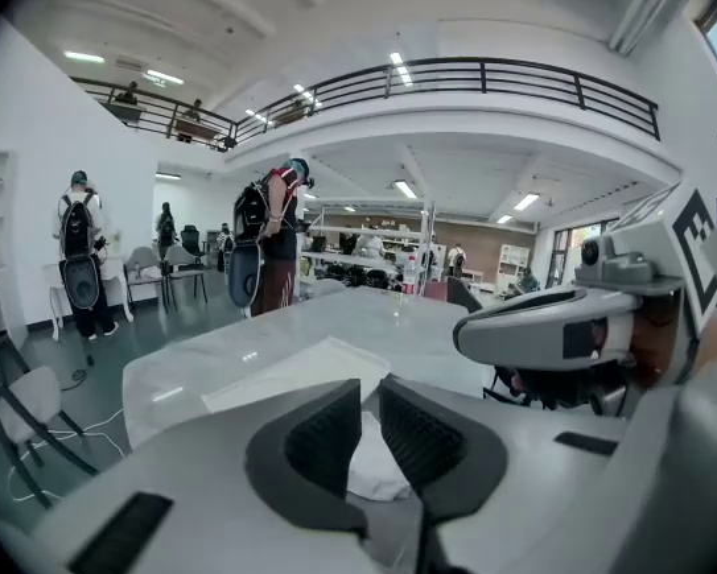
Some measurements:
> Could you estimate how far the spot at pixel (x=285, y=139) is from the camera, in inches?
The spot at pixel (x=285, y=139) sits about 108.4 inches away.
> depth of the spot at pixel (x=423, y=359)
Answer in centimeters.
Roughly 48.2 centimeters.
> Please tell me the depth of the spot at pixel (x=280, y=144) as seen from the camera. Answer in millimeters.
2822 millimeters or so.
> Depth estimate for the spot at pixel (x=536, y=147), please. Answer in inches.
Roughly 56.1 inches from the viewpoint.
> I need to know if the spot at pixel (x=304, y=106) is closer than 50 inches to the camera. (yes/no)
No.
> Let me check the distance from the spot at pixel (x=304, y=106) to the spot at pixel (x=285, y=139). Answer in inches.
Around 29.9 inches.
